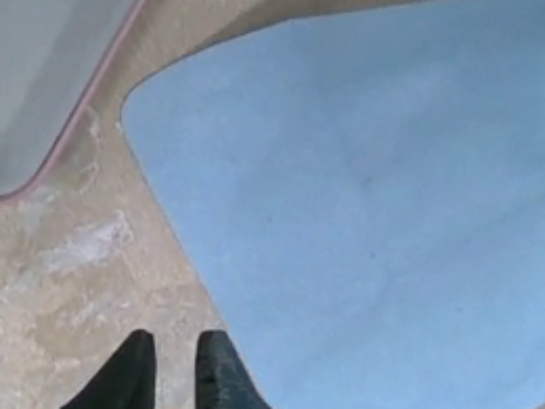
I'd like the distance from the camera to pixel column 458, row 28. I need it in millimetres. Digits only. 187
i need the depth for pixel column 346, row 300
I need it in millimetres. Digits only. 207
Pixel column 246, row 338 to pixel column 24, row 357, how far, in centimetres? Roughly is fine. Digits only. 5
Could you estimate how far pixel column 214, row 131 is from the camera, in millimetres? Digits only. 180
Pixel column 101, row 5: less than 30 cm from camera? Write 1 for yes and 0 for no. 1
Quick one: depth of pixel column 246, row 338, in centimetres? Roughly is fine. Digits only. 20
